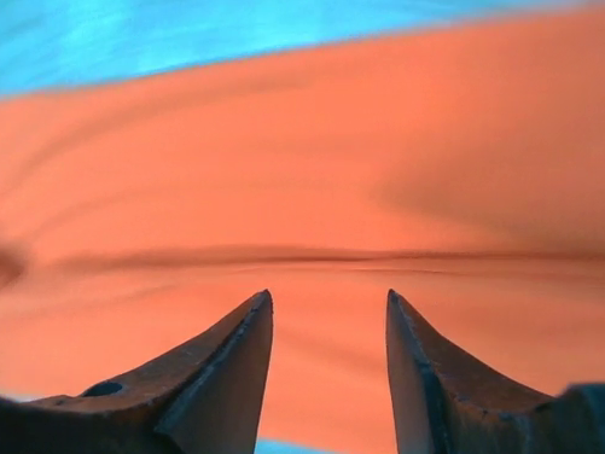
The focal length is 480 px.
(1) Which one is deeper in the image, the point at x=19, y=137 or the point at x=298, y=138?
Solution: the point at x=19, y=137
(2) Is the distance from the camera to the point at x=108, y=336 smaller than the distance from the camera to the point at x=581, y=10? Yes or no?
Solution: no
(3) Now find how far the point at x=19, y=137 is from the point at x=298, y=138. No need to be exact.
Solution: 169mm
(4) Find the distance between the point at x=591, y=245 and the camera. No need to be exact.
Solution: 166mm
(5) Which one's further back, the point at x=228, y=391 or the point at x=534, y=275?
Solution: the point at x=534, y=275
